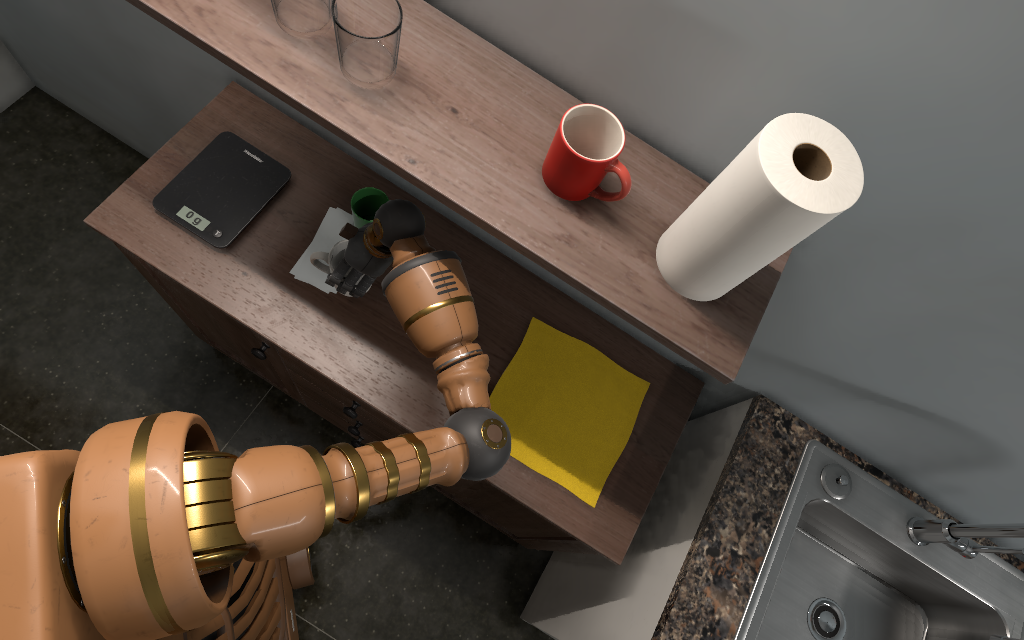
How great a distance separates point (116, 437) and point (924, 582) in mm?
1440

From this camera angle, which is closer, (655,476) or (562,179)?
(562,179)

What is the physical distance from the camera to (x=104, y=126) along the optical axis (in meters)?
2.045

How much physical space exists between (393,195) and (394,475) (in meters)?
0.752

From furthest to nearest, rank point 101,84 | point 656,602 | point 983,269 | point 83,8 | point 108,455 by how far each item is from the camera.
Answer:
point 101,84 > point 83,8 > point 656,602 > point 983,269 > point 108,455

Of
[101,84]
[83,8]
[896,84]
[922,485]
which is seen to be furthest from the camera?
[101,84]

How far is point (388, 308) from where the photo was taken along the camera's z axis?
4.016 ft

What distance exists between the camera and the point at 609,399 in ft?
4.114

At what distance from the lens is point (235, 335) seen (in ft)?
4.830

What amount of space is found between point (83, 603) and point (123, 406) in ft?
4.898

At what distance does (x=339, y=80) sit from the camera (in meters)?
0.776

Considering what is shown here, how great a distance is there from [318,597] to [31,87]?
1921 millimetres

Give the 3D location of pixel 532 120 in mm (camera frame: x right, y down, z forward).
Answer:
(27, -264, 817)

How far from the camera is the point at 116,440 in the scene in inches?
21.33

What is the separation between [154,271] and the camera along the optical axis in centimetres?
132.8

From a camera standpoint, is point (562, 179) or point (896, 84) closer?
point (896, 84)

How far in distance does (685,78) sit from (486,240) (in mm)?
646

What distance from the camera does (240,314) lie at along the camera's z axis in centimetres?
116.1

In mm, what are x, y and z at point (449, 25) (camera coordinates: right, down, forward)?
(-85, -401, 840)

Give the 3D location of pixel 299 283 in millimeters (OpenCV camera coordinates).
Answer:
(-415, -71, 1203)

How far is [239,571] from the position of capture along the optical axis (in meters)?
1.358

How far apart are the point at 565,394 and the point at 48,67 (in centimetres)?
187.0

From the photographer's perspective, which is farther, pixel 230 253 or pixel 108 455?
pixel 230 253
